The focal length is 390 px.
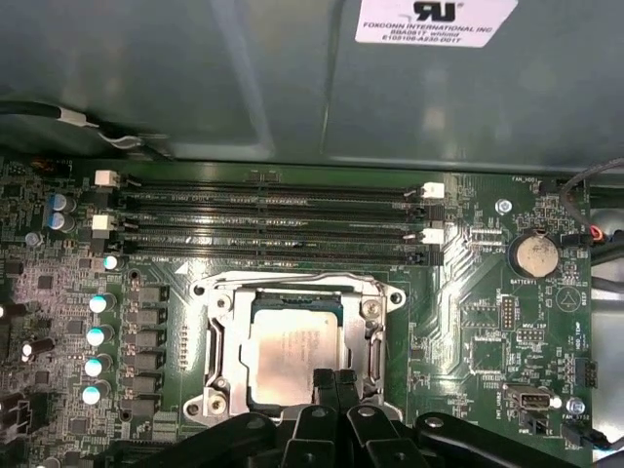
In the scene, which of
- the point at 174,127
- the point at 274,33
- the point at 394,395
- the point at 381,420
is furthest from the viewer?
the point at 394,395

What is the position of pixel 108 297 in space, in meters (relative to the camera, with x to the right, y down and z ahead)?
(-0.094, 0.028, 0.180)

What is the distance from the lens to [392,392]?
0.599 feet

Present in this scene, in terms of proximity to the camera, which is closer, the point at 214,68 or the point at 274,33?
the point at 274,33

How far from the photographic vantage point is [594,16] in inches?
3.05

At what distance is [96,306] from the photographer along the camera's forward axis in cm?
17.6

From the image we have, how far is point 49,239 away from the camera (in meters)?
0.186

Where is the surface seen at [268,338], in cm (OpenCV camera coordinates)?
(-1.9, 4.6, 17.6)

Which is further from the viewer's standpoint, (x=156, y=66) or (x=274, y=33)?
(x=156, y=66)

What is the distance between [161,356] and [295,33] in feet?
0.504

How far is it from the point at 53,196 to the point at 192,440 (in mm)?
141

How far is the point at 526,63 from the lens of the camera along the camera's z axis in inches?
3.77

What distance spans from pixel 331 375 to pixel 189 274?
83 mm

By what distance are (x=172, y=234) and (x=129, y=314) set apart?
4.3 centimetres

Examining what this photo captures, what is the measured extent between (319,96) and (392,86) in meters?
0.022

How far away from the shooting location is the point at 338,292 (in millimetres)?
181

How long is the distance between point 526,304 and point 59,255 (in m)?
0.228

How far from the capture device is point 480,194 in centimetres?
19.0

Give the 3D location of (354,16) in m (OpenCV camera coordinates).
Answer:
(0.009, -0.047, 0.080)

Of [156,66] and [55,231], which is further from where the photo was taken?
[55,231]

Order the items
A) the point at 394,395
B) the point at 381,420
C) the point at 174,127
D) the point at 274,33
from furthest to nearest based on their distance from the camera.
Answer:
the point at 394,395 → the point at 174,127 → the point at 381,420 → the point at 274,33

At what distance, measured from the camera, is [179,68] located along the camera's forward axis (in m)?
0.111

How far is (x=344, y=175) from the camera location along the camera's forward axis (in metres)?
0.188
